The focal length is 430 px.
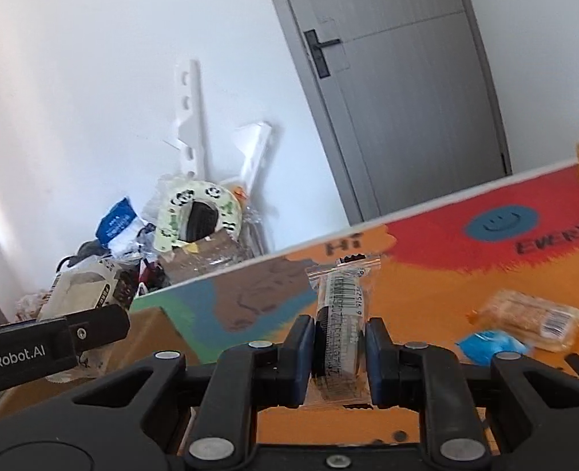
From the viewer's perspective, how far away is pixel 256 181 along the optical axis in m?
2.01

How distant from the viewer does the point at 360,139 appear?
1919mm

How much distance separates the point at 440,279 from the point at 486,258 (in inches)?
2.28

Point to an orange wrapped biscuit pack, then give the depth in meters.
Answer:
[532, 320], 0.282 meters

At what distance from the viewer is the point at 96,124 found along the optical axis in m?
1.99

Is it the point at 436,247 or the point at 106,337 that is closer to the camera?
the point at 106,337

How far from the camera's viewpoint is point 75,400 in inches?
2.86

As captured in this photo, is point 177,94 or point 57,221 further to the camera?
point 57,221

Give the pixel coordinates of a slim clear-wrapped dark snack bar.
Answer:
(342, 310)

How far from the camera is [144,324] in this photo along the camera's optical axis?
0.38 m

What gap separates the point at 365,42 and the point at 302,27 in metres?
0.29

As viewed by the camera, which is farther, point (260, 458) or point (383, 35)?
point (383, 35)

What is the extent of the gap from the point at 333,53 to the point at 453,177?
820 mm

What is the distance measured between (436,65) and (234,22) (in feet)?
3.07

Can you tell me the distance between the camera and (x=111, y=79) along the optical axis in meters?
1.90

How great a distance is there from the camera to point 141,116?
195.5cm

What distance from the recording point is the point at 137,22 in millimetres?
1778

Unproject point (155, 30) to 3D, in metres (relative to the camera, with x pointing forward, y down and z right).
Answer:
(1.792, -0.950, -0.656)

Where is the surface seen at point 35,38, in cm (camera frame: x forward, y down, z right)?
(182.2, -102.4, -139.6)

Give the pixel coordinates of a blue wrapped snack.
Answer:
(492, 346)
